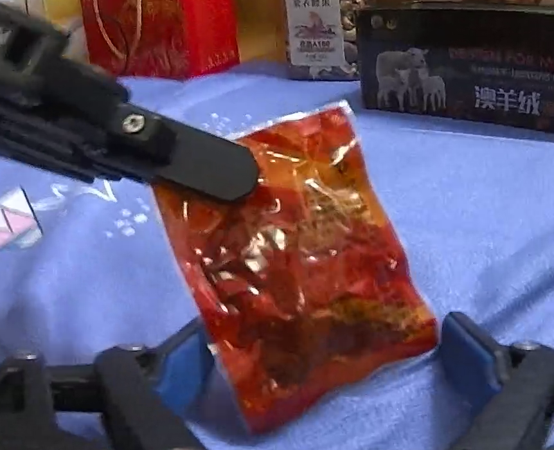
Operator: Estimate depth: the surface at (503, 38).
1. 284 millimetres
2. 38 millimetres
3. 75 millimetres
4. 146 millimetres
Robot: 1
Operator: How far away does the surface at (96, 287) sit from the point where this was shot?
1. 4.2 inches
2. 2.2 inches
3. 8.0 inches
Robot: 3
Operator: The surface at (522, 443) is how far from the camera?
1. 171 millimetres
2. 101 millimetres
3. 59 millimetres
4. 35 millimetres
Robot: 3
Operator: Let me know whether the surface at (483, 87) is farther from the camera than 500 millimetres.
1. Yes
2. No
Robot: 2
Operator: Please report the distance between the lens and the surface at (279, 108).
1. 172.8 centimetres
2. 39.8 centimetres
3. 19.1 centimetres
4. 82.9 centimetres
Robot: 2
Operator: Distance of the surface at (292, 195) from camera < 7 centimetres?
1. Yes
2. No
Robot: 2
